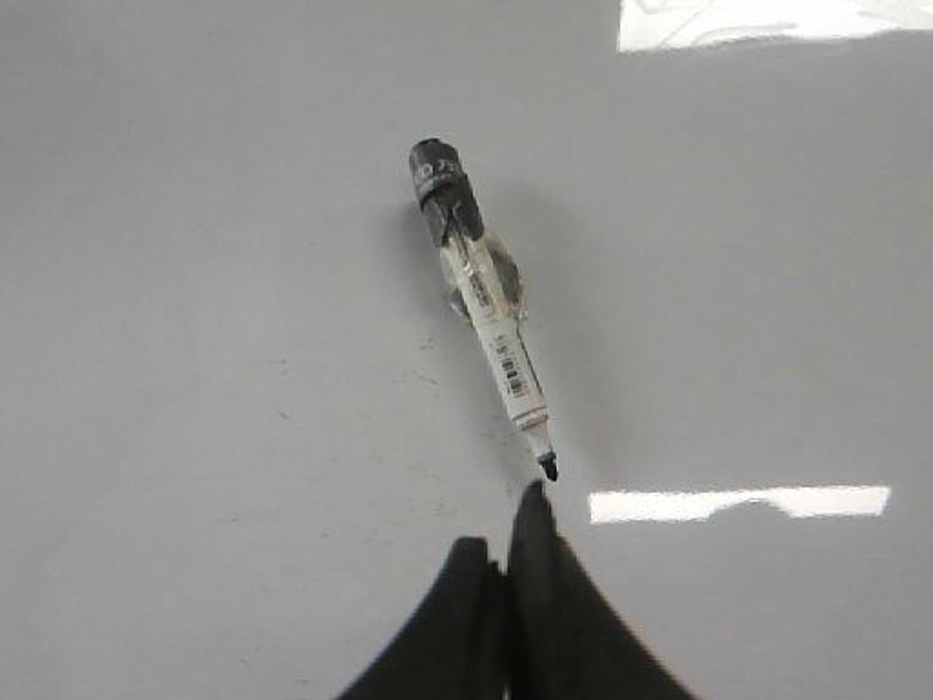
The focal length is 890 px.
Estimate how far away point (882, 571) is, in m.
0.33
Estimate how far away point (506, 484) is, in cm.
34.1
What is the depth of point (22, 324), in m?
0.35
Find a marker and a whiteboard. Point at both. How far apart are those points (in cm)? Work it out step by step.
Marker: pixel (488, 330), depth ≈ 32.8 cm
Whiteboard: pixel (148, 275), depth ≈ 35.9 cm
Offset in the image plane ≈ 13.9 cm
Depth offset = 35.9 − 32.8 = 3.1 cm
Straight-line distance = √(offset in the image plane² + depth offset²) = √(13.9² + 3.1²) = 14.2 cm
